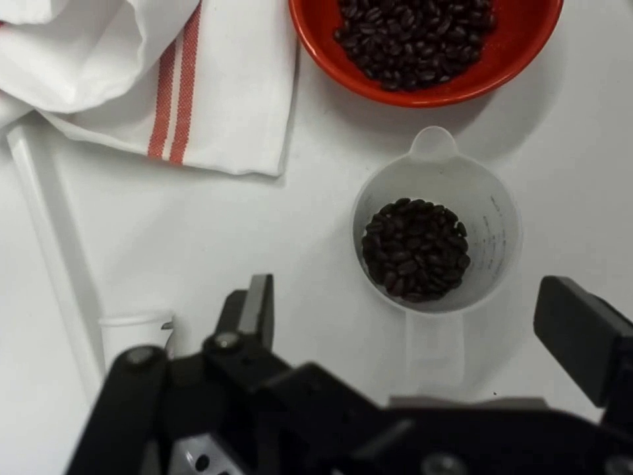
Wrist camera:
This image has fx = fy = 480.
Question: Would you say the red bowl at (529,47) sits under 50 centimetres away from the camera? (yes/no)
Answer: Yes.

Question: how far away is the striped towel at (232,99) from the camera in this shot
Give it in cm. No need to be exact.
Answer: 34 centimetres.

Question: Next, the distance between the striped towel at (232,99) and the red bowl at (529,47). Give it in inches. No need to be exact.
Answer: 8 inches.

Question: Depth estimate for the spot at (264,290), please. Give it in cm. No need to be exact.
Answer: 14 centimetres.

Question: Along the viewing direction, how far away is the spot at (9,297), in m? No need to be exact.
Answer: 0.35 metres.

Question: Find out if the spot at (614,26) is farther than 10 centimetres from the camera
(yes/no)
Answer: Yes.

